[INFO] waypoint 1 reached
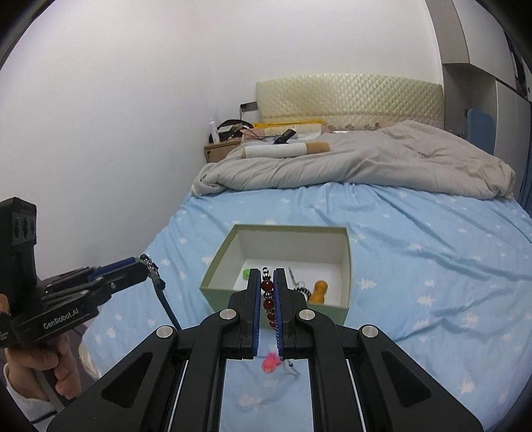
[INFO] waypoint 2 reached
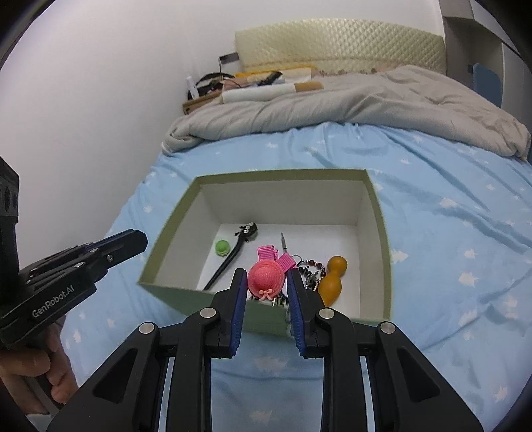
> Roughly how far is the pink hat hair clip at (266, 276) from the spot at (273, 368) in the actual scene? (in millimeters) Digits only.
149
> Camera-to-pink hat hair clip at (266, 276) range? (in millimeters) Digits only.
117
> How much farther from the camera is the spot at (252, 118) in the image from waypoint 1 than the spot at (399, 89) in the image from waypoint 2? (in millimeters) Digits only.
1148
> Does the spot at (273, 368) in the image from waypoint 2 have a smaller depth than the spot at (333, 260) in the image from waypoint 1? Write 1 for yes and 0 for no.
1
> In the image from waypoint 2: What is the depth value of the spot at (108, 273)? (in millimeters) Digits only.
341
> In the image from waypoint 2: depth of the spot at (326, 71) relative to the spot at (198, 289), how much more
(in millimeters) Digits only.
903
